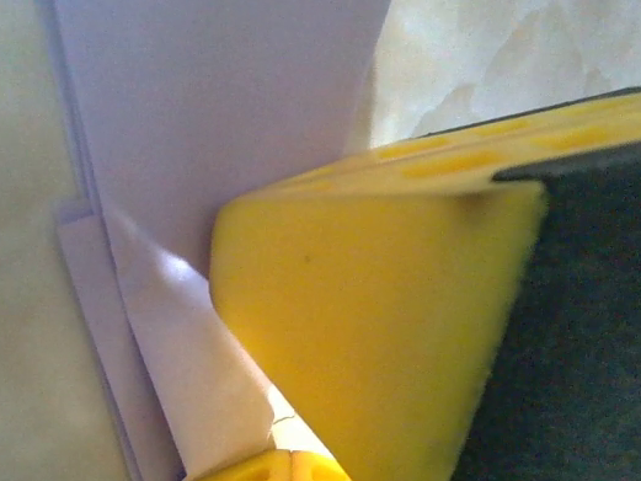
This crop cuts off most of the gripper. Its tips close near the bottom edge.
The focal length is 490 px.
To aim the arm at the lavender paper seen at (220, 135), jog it 0.009 m to the left and 0.064 m up.
